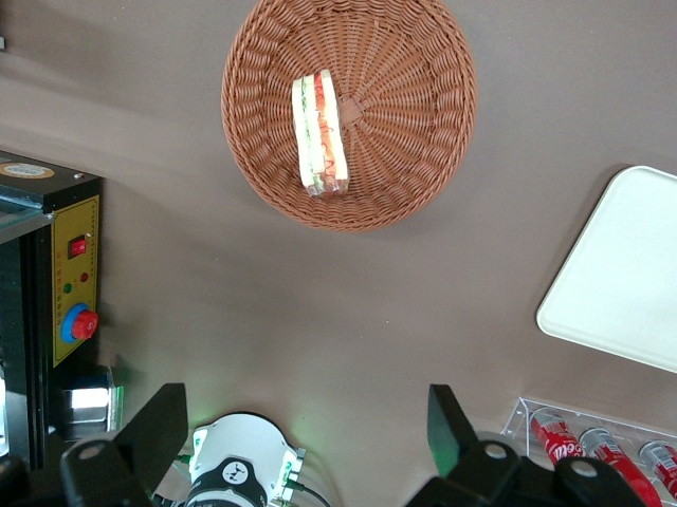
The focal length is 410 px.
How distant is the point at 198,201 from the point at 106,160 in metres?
0.135

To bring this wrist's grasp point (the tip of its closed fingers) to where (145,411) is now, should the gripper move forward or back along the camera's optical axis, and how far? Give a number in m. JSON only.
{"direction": "back", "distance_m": 0.038}

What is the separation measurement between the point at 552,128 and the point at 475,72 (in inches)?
4.85

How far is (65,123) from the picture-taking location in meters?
0.545

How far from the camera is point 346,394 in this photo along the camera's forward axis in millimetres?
693

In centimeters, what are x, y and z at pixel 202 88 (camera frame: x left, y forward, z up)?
(17.7, 52.2, 21.9)

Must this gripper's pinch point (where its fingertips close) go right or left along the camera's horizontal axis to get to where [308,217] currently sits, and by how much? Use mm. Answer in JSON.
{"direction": "left", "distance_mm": 30}

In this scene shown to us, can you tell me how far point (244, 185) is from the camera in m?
0.567

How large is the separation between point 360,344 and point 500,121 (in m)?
0.381

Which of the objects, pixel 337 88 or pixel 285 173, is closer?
pixel 337 88

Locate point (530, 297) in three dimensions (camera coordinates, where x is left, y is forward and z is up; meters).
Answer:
(-0.282, 0.609, -0.057)

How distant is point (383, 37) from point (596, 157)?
31.3cm

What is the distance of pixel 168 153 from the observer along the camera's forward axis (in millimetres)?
555

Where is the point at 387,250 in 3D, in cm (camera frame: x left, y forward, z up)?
(-6.7, 59.3, 1.2)

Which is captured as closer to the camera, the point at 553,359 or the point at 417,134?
the point at 417,134

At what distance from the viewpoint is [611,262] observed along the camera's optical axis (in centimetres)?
57.9

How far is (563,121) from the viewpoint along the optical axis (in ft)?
1.689

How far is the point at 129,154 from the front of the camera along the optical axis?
0.558 meters

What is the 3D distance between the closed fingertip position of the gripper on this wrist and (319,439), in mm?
634

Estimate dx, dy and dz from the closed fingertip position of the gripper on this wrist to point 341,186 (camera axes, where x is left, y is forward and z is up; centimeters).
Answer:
(-1.2, 27.4, 13.0)

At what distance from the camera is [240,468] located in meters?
0.616

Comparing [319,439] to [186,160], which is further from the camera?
[319,439]

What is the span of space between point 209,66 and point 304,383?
497 millimetres

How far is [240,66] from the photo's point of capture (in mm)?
464

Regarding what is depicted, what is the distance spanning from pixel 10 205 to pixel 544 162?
643mm

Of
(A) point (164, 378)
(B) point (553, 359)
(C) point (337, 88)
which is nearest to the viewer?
(C) point (337, 88)

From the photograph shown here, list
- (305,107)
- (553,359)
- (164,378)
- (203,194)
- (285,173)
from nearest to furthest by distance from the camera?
(305,107), (285,173), (203,194), (553,359), (164,378)
